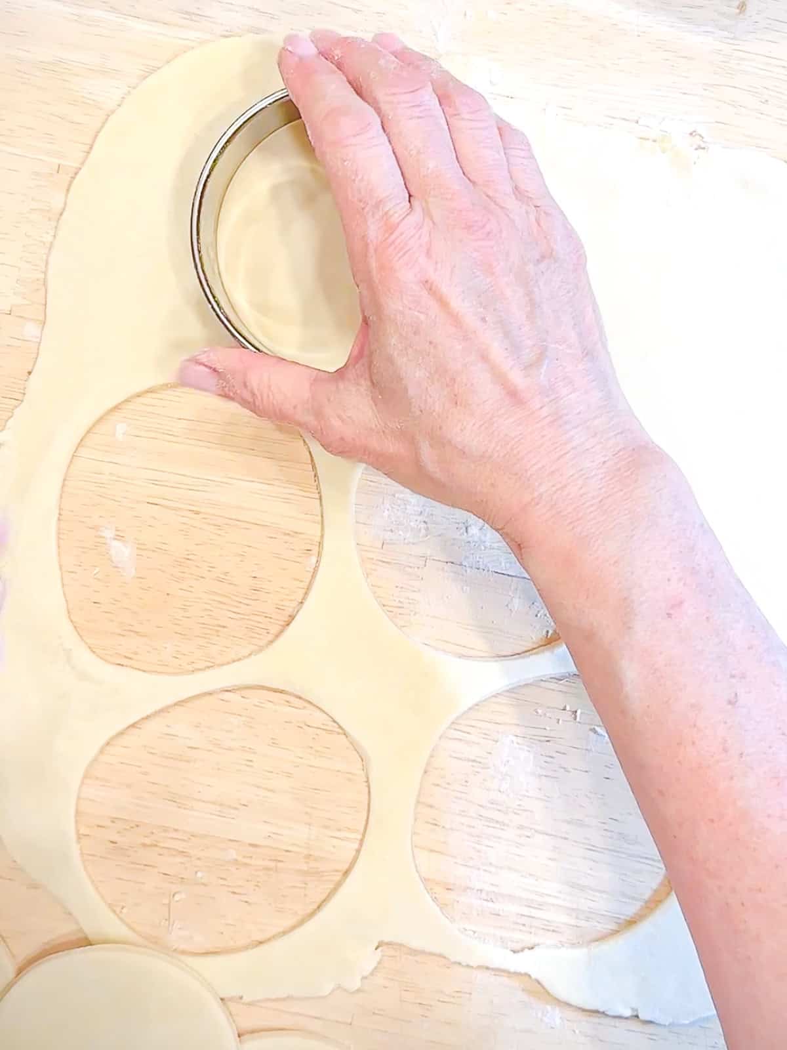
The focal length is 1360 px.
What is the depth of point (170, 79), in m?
0.461
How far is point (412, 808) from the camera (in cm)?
44.2
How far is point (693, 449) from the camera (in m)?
0.453
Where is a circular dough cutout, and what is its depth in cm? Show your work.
Pixel: (221, 818)
Endpoints: (89, 875), (360, 759)
Apparent size = sqrt((360 - 89)^2 + (875 - 759)^2) = 295 px
True size: about 9.6 cm
Depth = focal length * true size / apparent size = 1360 * 9.6 / 295 = 44.3 cm
